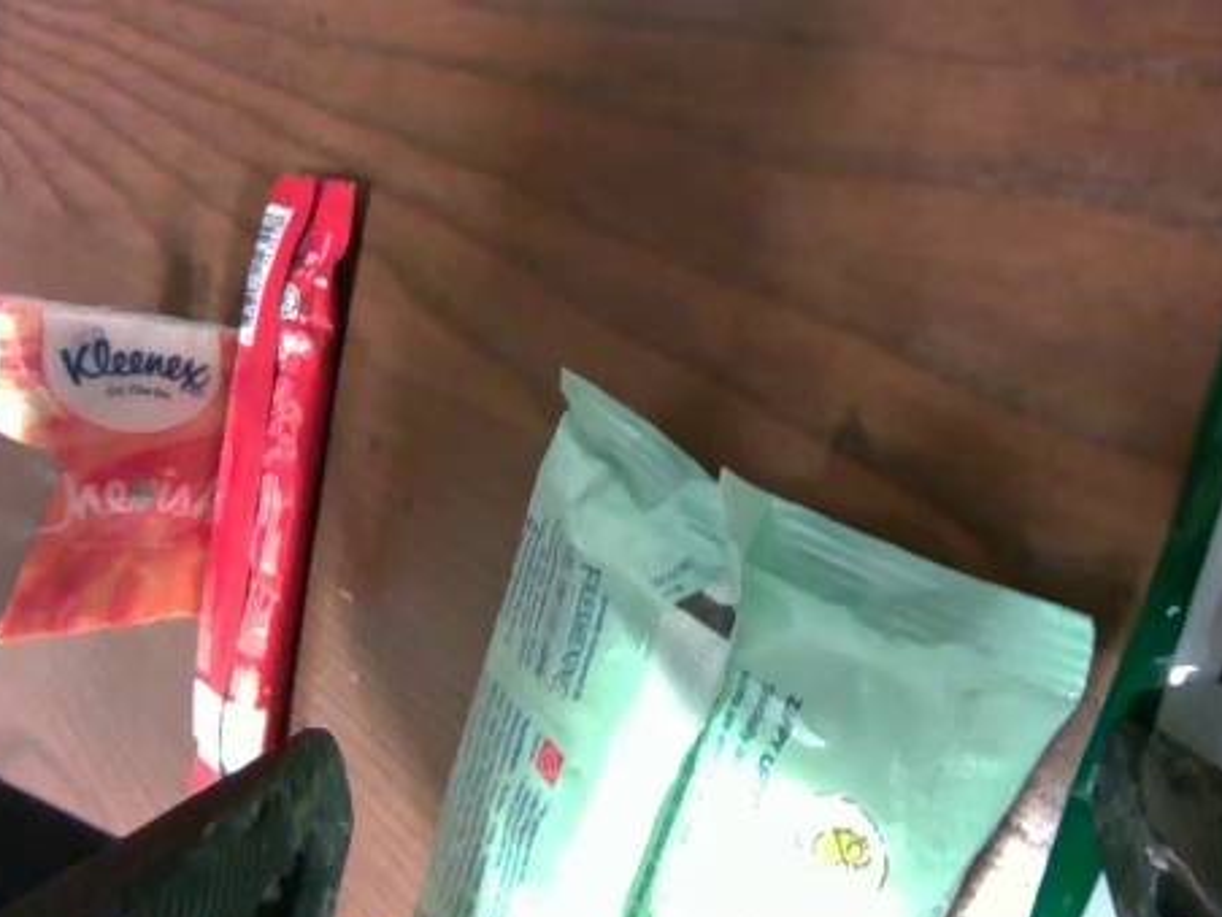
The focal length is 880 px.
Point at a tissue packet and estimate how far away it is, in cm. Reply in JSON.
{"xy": [101, 380], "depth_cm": 18.9}
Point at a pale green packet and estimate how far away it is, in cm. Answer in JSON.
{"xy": [898, 693], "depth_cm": 9.8}
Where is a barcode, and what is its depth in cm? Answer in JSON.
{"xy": [274, 220], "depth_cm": 19.9}
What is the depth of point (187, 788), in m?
0.244
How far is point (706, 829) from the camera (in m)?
0.106
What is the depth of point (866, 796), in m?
0.097
